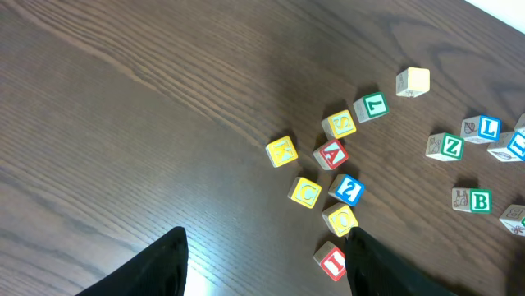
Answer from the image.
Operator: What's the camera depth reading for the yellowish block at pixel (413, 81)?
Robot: Roughly 35.2 cm.
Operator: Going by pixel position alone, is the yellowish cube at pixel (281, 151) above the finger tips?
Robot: Yes.
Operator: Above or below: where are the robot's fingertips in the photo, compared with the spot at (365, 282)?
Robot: Above.
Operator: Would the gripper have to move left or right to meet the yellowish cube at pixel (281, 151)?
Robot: Right.
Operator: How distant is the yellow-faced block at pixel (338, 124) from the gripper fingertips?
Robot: Roughly 26.8 cm.
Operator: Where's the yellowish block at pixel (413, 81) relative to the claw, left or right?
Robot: Right.
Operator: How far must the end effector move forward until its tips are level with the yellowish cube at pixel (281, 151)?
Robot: Roughly 22.3 cm.
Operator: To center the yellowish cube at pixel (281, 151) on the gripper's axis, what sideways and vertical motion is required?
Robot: Right by 2.2 cm and down by 7.6 cm.
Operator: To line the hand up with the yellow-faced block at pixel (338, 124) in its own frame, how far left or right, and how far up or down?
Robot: Right by 9.4 cm and down by 4.9 cm.
